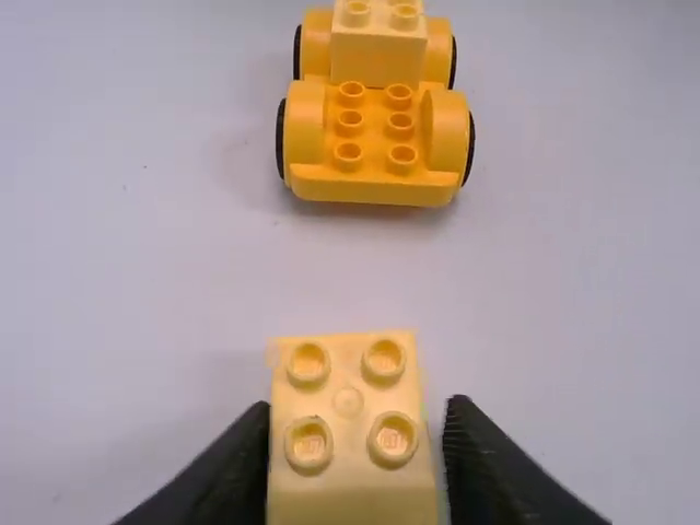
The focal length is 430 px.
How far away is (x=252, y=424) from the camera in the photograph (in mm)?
78

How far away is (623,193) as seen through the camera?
0.159 meters

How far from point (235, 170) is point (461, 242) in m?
0.083

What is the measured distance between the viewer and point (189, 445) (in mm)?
101

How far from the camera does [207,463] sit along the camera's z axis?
65 mm

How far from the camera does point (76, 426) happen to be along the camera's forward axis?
102 mm

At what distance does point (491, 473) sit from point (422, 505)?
0.86 inches

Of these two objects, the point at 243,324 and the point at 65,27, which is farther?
the point at 65,27

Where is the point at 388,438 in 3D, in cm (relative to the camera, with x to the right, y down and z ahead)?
(0.6, 3.4, 8.4)

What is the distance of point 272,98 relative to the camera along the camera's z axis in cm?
17.7

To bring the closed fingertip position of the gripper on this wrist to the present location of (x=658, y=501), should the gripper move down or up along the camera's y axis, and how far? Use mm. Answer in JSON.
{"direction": "down", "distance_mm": 21}

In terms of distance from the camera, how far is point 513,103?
186mm

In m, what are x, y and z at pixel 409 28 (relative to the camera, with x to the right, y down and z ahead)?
(0.016, -0.078, 0.139)

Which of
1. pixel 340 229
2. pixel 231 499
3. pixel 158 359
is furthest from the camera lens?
pixel 340 229

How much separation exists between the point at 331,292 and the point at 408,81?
80 millimetres

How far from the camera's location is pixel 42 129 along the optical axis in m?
0.159

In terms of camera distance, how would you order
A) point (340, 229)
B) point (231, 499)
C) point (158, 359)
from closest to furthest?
point (231, 499) < point (158, 359) < point (340, 229)

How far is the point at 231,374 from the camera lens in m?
0.111

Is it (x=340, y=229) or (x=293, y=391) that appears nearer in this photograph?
(x=293, y=391)

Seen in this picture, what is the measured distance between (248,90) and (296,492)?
0.158 meters

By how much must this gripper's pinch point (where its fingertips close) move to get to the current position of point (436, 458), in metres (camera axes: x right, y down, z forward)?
(0.018, 0.011, 0.005)

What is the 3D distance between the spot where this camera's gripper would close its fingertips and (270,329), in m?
0.039

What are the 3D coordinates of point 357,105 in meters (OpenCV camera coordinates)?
(-0.001, -0.054, 0.142)

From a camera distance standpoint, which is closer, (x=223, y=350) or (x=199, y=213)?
(x=223, y=350)

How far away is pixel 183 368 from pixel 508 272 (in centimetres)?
9.9

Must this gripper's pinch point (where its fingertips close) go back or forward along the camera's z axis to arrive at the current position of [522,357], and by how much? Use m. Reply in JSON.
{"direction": "forward", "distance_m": 0.024}

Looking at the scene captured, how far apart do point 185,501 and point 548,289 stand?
0.376ft
